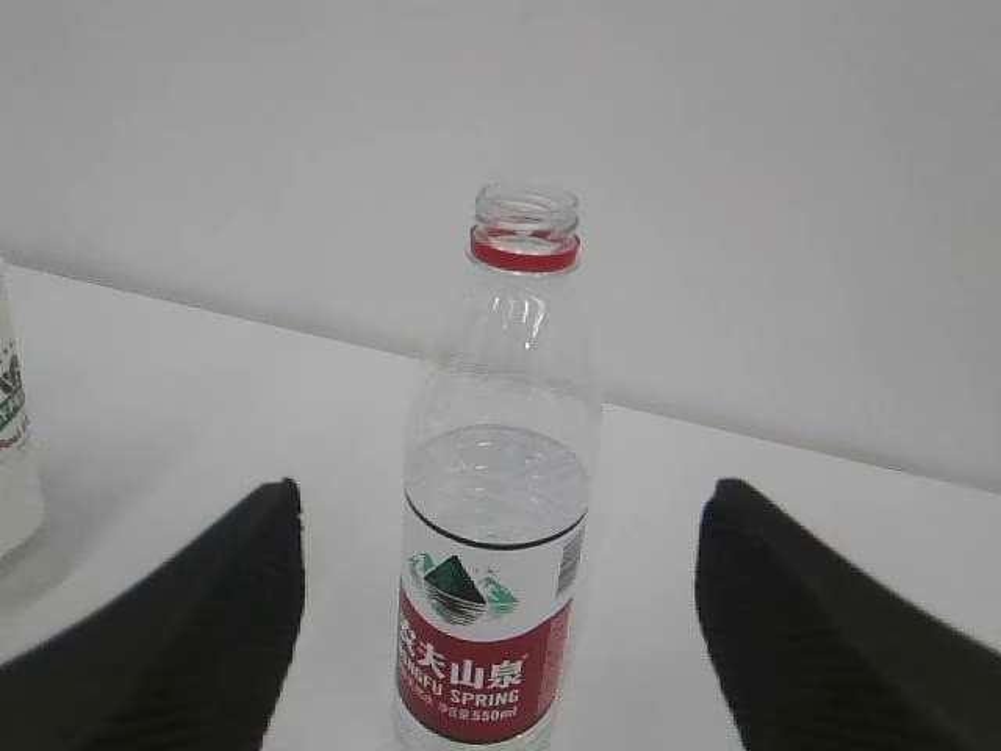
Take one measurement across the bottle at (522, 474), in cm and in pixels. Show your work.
Real size: about 6.1 cm
Edge pixels: (404, 461), (594, 482)
Apparent size = sqrt((594 - 404)^2 + (482 - 461)^2) = 191 px
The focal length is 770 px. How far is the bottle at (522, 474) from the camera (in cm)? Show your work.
Distance = focal length * real size / apparent size = 770 * 6.1 / 191 = 24.6 cm
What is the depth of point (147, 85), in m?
0.541
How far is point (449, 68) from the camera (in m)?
0.476
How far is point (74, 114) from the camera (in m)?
0.569
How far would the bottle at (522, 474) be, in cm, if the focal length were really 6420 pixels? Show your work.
Distance = focal length * real size / apparent size = 6420 * 6.1 / 191 = 205.0 cm
